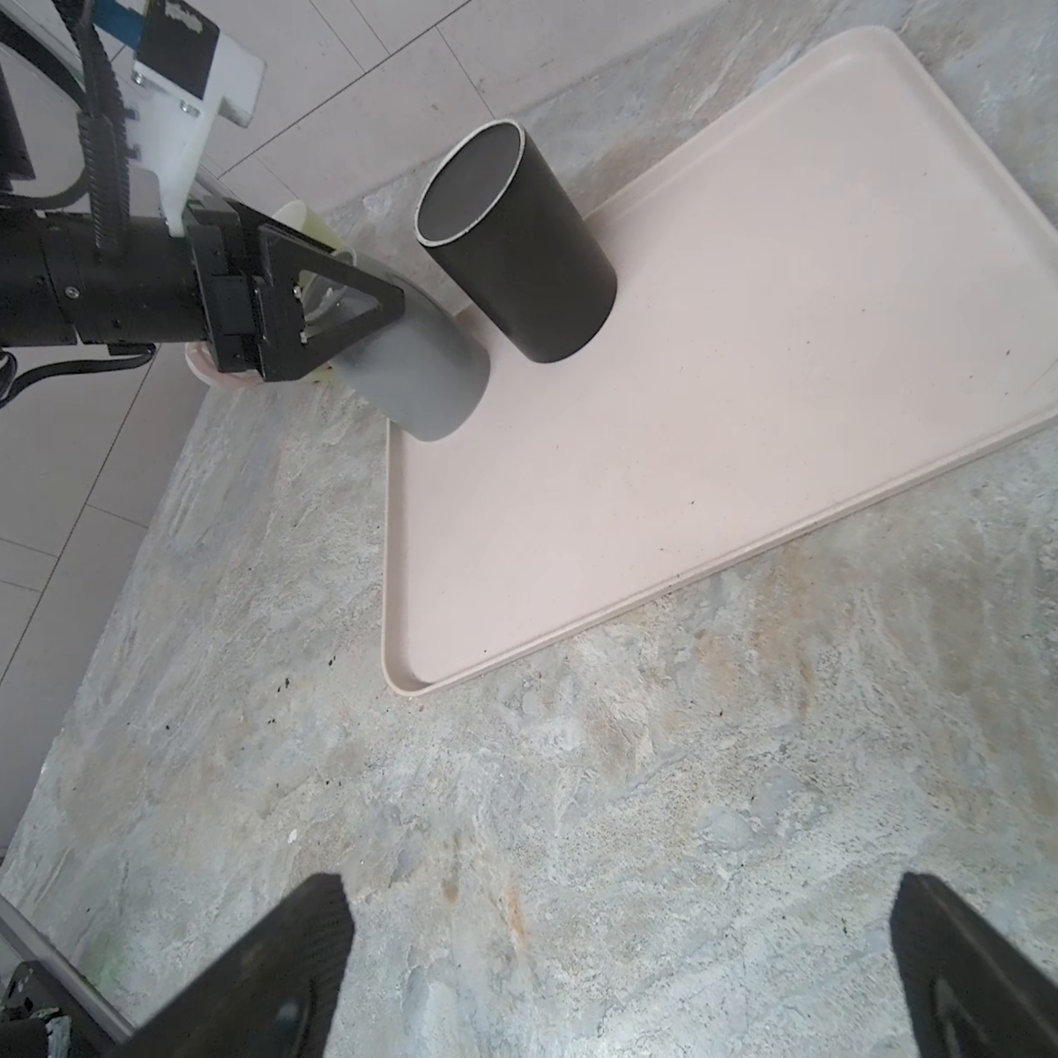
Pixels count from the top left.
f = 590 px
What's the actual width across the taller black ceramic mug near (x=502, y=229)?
Approximately 3.0 inches.
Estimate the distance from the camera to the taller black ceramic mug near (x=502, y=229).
Approximately 12.2 inches.
